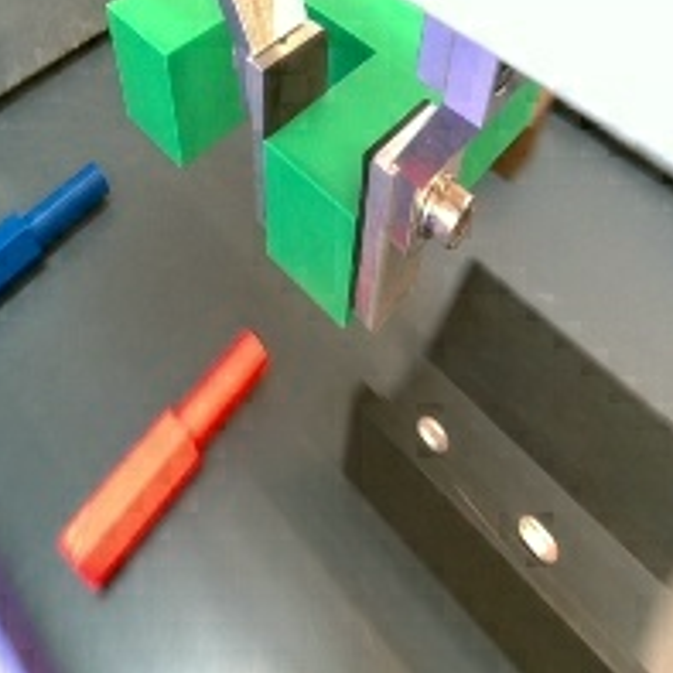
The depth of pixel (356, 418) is 20 cm.
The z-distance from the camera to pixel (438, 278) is 28 cm.
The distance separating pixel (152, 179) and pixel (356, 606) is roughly 21 cm.
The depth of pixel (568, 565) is 22 cm.
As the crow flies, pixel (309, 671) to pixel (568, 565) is 11 cm.
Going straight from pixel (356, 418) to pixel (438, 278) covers 11 cm.
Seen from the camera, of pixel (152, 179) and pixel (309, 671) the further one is pixel (152, 179).
